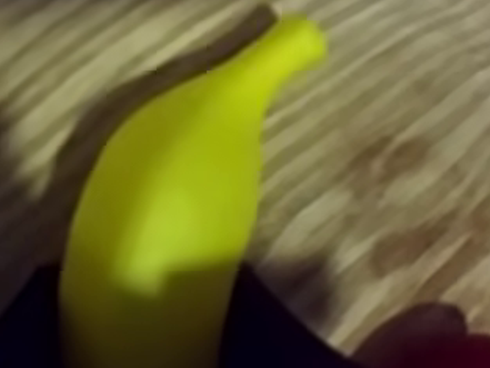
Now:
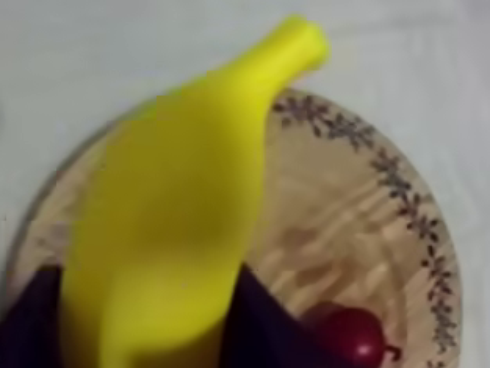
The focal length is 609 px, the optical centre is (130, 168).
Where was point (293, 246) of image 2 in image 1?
[371, 185]
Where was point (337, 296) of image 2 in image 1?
[450, 288]
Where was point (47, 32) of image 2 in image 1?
out of view
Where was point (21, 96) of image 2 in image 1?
out of view
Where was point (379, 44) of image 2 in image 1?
out of view
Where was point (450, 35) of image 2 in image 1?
out of view
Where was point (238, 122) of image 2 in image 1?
moved
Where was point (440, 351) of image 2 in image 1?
out of view
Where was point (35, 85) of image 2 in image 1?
out of view
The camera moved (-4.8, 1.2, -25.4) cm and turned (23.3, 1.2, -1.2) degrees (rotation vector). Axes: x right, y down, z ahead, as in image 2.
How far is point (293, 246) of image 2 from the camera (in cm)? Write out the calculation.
Same point in image 1: (371, 185)
Lens distortion: too large to triangulate
Estimated depth ≈ 39.1 cm
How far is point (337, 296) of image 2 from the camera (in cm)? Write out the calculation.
Same point in image 1: (450, 288)
Lens distortion: too large to triangulate
Estimated depth ≈ 39.0 cm
